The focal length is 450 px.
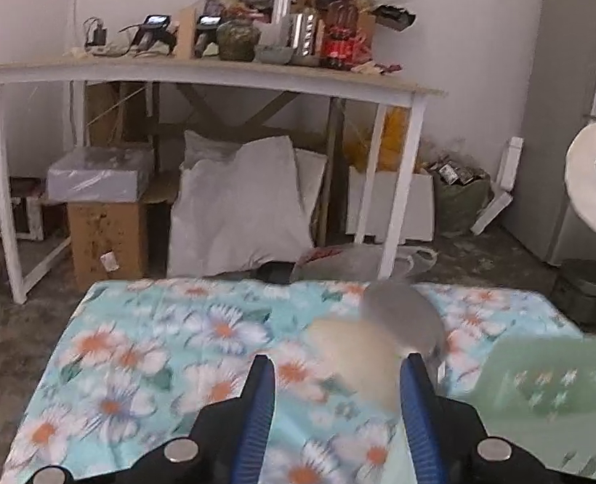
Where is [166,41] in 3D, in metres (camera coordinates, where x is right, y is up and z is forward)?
(-0.465, 0.692, 1.390)

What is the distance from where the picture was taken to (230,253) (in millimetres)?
1557

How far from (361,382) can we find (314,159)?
4.755 ft

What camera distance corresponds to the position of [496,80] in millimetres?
2090

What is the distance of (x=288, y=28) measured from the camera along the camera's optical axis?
131.4 centimetres

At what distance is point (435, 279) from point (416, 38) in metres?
1.222

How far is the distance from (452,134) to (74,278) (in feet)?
6.180

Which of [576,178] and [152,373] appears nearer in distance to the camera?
[576,178]

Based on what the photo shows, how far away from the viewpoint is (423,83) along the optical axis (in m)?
2.100

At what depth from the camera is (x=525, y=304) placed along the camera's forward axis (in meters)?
0.487

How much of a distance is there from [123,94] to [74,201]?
0.663 m

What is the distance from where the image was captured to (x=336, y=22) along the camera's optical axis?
4.363ft

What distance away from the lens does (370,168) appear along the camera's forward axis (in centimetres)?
158.6

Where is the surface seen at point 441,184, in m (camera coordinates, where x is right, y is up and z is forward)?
(0.661, 0.269, 1.987)

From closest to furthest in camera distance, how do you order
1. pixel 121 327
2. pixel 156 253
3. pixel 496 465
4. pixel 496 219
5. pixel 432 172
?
1. pixel 496 465
2. pixel 121 327
3. pixel 156 253
4. pixel 432 172
5. pixel 496 219

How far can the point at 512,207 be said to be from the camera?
7.263 ft

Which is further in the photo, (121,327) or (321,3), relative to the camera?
(321,3)

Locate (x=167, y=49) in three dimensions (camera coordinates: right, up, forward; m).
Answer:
(-0.472, 0.682, 1.436)

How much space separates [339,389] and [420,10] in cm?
214.9

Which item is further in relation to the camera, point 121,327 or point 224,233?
point 224,233

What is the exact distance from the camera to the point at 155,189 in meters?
1.359

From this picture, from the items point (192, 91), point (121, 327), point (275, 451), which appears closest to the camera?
point (275, 451)

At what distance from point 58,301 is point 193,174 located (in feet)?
1.951
